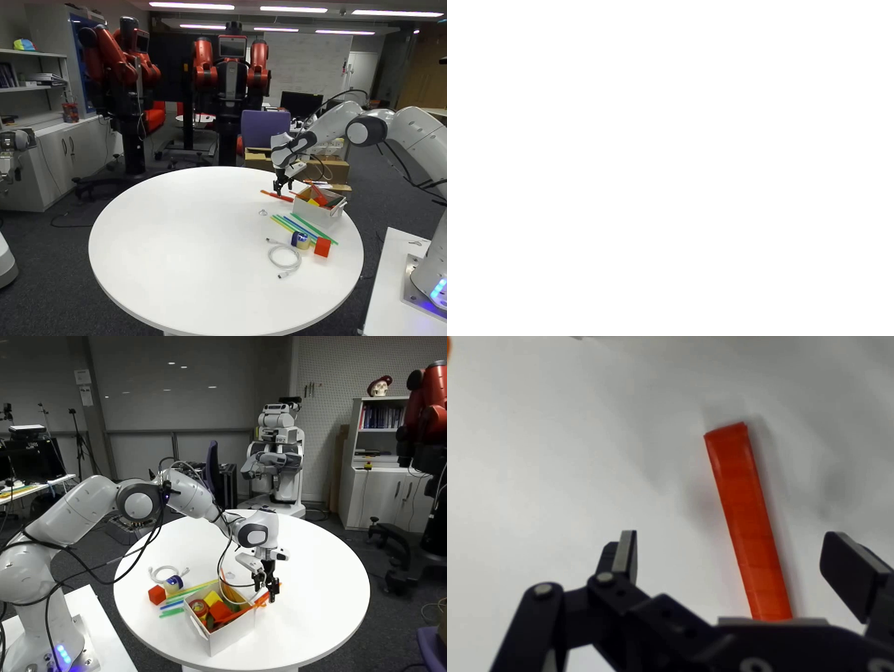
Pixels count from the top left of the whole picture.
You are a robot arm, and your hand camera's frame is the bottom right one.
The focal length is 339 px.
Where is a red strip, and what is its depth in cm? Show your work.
Location: (750, 521)
Edges: (728, 529), (769, 519)
Size in pixels = √((769 − 728)² + (529 − 519)²) = 42 px
Actual size ≈ 2.1 cm
Depth = focal length × actual size / size in pixels = 339 × 2.1 / 42 = 16.9 cm
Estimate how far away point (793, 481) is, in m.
0.17
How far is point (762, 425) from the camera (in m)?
0.17
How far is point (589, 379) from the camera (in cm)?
18.2
